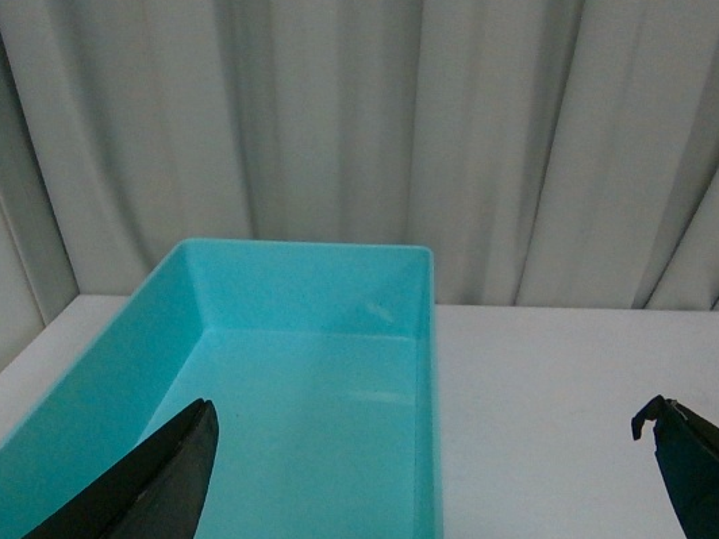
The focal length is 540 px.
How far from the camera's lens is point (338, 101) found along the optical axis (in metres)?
0.48

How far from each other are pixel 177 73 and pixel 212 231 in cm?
15.3

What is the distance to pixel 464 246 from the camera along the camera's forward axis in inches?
21.99

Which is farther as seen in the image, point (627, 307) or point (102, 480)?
point (627, 307)

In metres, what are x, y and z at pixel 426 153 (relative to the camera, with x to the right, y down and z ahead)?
(0.062, -0.107, 0.502)

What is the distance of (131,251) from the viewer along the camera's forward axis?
1.922 ft

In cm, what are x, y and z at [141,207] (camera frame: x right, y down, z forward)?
(-22.5, -6.4, 56.4)

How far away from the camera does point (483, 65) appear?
0.46 metres

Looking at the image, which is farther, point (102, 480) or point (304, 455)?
point (304, 455)

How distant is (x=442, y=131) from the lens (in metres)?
0.49

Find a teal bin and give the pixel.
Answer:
(310, 284)

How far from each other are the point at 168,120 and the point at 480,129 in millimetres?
285

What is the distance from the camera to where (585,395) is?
0.48 meters

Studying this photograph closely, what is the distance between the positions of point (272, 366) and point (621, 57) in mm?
404

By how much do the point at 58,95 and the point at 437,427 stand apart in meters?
0.45

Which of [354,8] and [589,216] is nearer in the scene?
[354,8]

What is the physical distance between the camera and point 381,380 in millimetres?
489

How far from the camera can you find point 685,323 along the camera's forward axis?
22.63 inches
